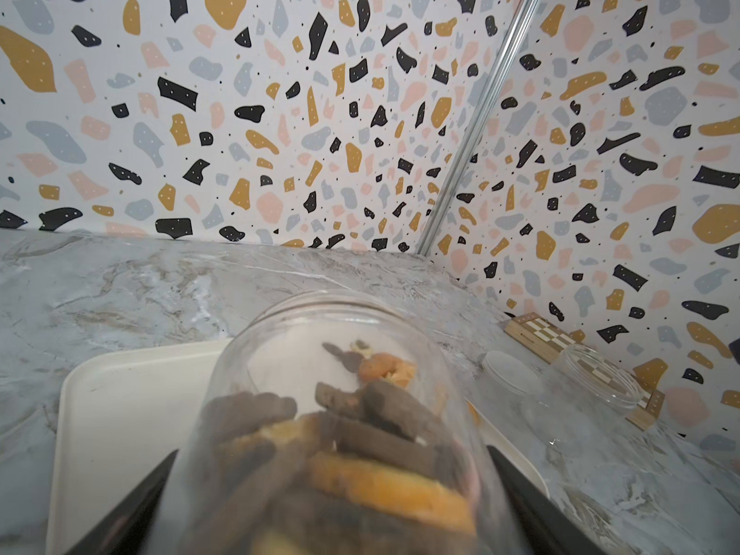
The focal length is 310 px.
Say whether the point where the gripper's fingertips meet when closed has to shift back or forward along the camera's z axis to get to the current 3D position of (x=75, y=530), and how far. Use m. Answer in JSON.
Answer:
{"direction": "forward", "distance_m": 0.062}

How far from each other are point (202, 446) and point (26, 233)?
1.637 ft

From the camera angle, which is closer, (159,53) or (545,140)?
(159,53)

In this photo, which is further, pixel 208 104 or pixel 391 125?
pixel 391 125

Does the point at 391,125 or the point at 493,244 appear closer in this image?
the point at 391,125

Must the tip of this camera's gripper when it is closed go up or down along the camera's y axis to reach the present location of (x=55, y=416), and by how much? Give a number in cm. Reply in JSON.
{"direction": "down", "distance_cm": 4.1}

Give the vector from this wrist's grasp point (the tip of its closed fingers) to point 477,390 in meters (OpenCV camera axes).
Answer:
(0.154, 0.092, 0.345)

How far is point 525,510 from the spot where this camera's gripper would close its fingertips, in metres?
0.049

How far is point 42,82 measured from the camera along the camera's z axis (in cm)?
34.3

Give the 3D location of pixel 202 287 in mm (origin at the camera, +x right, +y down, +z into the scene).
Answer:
(-226, 13, 397)

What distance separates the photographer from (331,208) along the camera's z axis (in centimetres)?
70.1

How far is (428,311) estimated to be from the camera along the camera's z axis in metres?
0.596

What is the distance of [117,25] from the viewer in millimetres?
367

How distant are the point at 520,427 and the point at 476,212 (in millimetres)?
571

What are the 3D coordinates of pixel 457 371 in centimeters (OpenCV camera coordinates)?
(12.3, 12.8, 46.0)

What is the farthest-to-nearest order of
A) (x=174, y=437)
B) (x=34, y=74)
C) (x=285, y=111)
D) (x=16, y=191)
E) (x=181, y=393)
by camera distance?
1. (x=285, y=111)
2. (x=16, y=191)
3. (x=34, y=74)
4. (x=181, y=393)
5. (x=174, y=437)

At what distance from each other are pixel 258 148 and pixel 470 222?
574 millimetres

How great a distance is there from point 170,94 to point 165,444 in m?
0.446

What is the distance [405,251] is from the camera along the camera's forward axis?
3.060 ft

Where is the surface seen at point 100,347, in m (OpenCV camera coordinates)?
(-0.252, 0.061, 0.263)

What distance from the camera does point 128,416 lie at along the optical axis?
22.0cm

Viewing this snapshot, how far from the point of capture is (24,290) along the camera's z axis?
28.1 cm

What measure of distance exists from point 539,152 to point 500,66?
0.214 m

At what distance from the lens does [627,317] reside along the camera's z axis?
652 mm

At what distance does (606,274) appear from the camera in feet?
2.215

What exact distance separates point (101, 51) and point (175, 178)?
0.535ft

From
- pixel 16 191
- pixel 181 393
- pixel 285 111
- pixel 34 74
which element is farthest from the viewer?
pixel 285 111
